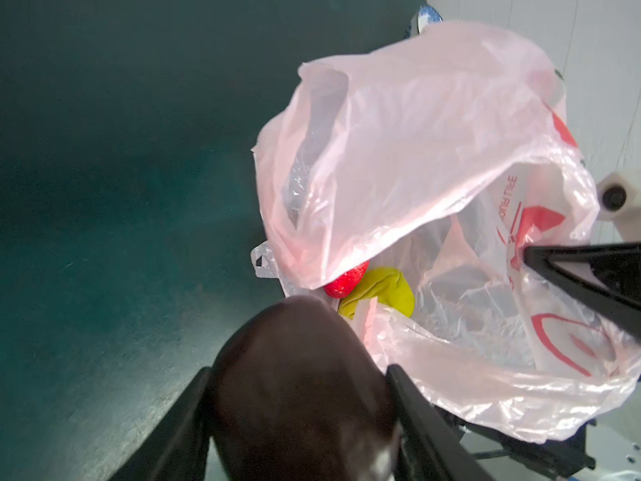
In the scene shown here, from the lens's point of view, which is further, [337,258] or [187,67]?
[187,67]

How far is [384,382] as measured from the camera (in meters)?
0.08

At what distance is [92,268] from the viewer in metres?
0.19

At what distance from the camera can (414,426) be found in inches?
2.96

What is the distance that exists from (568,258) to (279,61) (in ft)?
1.08

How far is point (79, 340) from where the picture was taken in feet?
0.59

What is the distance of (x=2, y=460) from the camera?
0.15 m

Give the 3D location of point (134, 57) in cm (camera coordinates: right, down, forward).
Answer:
(-16.4, -15.1, 22.0)

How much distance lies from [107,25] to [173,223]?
166mm

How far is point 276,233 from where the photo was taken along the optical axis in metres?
0.14

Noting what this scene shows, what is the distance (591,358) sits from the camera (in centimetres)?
19.6

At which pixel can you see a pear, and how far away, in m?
[385,289], 0.325 m

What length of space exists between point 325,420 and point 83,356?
209 mm

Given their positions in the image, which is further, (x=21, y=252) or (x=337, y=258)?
(x=21, y=252)

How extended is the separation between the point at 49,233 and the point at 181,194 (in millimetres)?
95

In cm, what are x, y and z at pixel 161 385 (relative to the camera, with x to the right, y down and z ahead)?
(-13.0, 11.0, 21.1)

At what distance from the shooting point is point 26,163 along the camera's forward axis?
6.70 inches

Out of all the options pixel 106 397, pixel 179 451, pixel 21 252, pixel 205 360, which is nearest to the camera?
pixel 179 451

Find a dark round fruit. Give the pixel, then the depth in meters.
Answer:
(299,375), 0.073 meters
